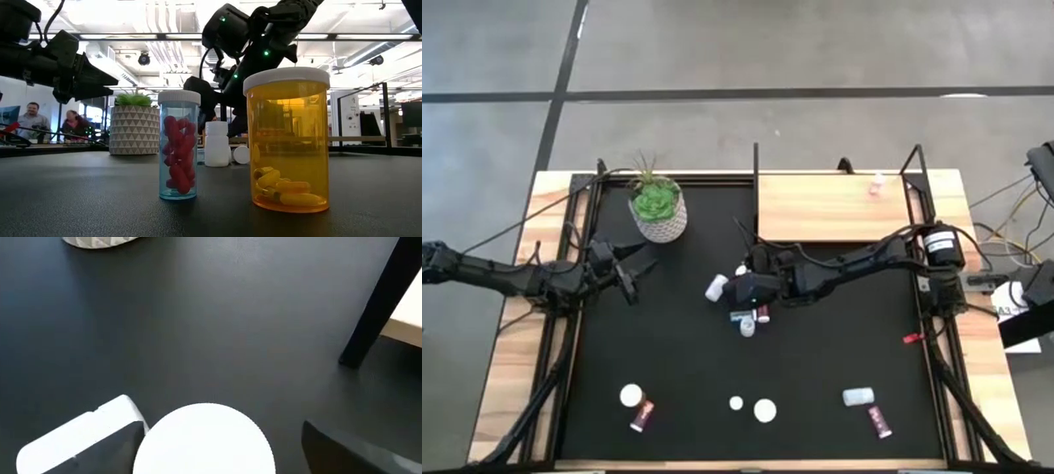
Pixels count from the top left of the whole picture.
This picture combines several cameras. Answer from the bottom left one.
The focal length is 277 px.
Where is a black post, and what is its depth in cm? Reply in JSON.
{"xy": [380, 296], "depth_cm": 11.2}
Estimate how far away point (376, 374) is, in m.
0.16
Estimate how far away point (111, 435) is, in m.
0.09
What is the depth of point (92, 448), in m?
0.08
